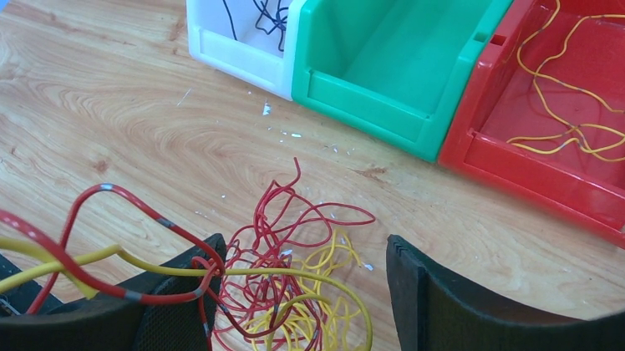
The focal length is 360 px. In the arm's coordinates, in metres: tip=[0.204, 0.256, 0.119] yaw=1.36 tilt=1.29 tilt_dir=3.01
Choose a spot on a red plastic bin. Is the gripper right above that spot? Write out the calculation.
Red plastic bin: pixel (612, 196)
Where the gripper would land: (352, 288)
Error right in the picture: about 0.148 m
Error up in the picture: about 0.034 m
Picture right, in the arm's axes = (cos(yaw), sin(yaw)) = (cos(1.36), sin(1.36)) = (0.209, 0.978)
Picture up, in the arm's axes = (-sin(yaw), cos(yaw)) = (-0.978, 0.209)
Move = error right * picture right + error up * picture up = 0.148 * (0.209, 0.978) + 0.034 * (-0.978, 0.209) = (-0.002, 0.152) m
Target = tip + move = (0.204, 0.256) + (-0.002, 0.152) = (0.202, 0.408) m
Distance to move = sqrt((-0.002)^2 + 0.152^2) = 0.152 m
Lined up (within 0.02 m)? 0.152 >= 0.02, so no
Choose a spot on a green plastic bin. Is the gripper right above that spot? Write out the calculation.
Green plastic bin: pixel (387, 54)
Where the gripper would land: (352, 288)
Error right in the picture: about 0.039 m
Error up in the picture: about 0.191 m
Picture right, in the arm's axes = (cos(yaw), sin(yaw)) = (cos(1.36), sin(1.36)) = (0.209, 0.978)
Picture up, in the arm's axes = (-sin(yaw), cos(yaw)) = (-0.978, 0.209)
Move = error right * picture right + error up * picture up = 0.039 * (0.209, 0.978) + 0.191 * (-0.978, 0.209) = (-0.179, 0.078) m
Target = tip + move = (0.204, 0.256) + (-0.179, 0.078) = (0.025, 0.334) m
Distance to move = sqrt((-0.179)^2 + 0.078^2) = 0.195 m
Lined up (within 0.02 m)? 0.195 >= 0.02, so no
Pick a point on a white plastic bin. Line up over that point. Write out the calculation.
White plastic bin: pixel (249, 58)
Where the gripper would land: (352, 288)
Error right in the picture: about -0.070 m
Error up in the picture: about 0.177 m
Picture right, in the arm's axes = (cos(yaw), sin(yaw)) = (cos(1.36), sin(1.36)) = (0.209, 0.978)
Picture up, in the arm's axes = (-sin(yaw), cos(yaw)) = (-0.978, 0.209)
Move = error right * picture right + error up * picture up = -0.070 * (0.209, 0.978) + 0.177 * (-0.978, 0.209) = (-0.188, -0.031) m
Target = tip + move = (0.204, 0.256) + (-0.188, -0.031) = (0.016, 0.225) m
Distance to move = sqrt((-0.188)^2 + (-0.031)^2) = 0.191 m
Lined up already (within 0.02 m)? 0.191 >= 0.02, so no
